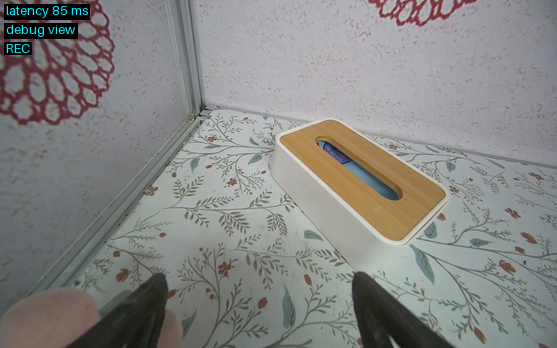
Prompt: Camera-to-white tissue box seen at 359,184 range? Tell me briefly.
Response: Maybe 199 millimetres.

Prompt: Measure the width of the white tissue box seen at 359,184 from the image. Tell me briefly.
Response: Around 121 millimetres, I'd say.

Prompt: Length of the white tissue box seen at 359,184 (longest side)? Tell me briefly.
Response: Roughly 173 millimetres.

